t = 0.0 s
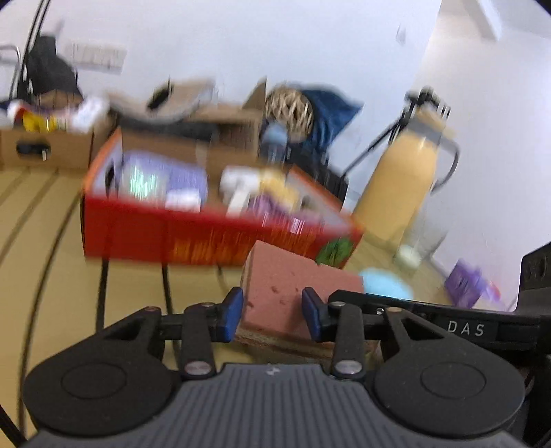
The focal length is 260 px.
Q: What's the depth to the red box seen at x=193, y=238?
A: It's roughly 22.9 cm from the lens.
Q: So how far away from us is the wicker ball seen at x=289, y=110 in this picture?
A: 86.4 cm, roughly.
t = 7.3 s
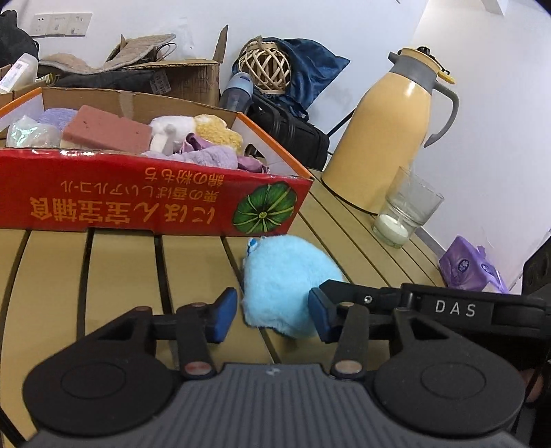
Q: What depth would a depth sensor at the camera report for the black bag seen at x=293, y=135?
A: 45.9 cm, roughly.
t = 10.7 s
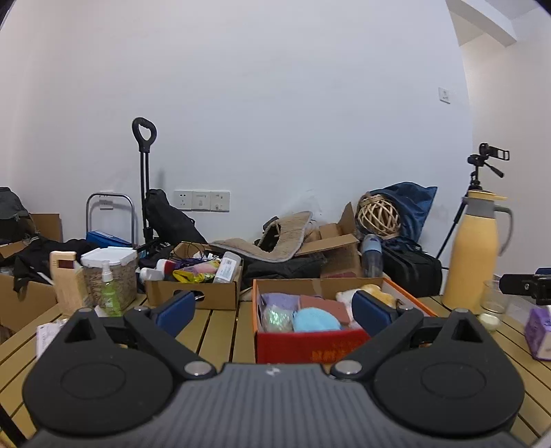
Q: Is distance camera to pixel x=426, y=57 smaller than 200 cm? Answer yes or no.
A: yes
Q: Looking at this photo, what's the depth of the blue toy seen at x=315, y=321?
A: Its depth is about 40.3 cm.
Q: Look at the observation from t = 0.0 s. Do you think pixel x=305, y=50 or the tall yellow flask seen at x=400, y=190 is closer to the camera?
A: The tall yellow flask seen at x=400, y=190, I think.
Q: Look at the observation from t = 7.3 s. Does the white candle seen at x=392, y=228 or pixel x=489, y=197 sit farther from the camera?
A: Pixel x=489, y=197 is further.
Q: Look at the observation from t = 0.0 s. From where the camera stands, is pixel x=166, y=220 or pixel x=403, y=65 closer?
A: Pixel x=166, y=220 is closer to the camera.
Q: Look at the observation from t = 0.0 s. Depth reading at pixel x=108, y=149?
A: Around 24.9 cm.
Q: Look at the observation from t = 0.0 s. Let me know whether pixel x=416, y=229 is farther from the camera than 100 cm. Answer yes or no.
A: no
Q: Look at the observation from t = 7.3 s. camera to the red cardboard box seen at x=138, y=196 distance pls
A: Roughly 16.3 cm.
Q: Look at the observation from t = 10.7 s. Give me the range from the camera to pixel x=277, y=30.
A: Somewhere near 99.5 cm.
